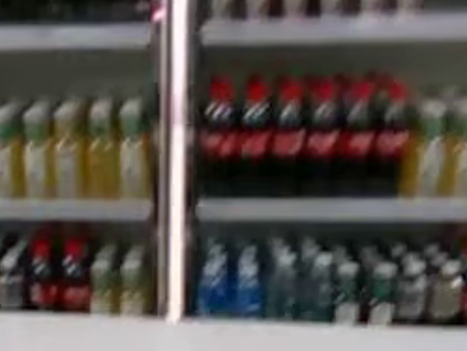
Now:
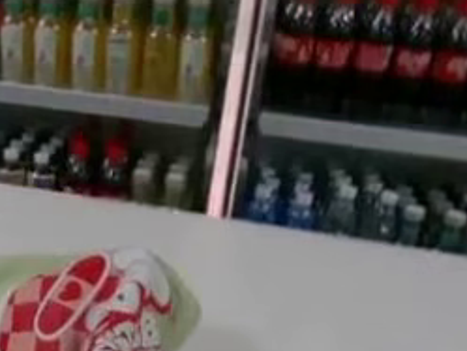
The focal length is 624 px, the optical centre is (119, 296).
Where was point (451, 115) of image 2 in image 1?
[363, 183]
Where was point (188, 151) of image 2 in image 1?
[140, 239]
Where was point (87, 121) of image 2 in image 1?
[47, 223]
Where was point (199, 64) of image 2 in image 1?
[138, 165]
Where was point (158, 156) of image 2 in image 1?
[114, 246]
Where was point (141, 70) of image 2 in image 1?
[87, 176]
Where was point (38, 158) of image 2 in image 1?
[5, 263]
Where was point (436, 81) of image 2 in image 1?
[342, 157]
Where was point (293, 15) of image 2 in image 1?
[213, 115]
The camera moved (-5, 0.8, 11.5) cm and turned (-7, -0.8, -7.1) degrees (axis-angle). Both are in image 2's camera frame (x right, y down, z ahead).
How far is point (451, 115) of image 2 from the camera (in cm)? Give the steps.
Same point in image 1: (363, 183)
Lens distortion: small
Without the rotation = (363, 183) rotated by (7, 0.8, 7.1) degrees = (397, 134)
Shift in x = 397 − 451 = -54 px
Pixels from centre = 397 − 119 = 278 px
Depth = (focal length × move right − pixels from centre × move ahead) ÷ shift = (624 × (-5) − 278 × 11.5) ÷ (-54) = (-3120 − 3197) ÷ (-54) = -6317 ÷ (-54) = 117.0 cm
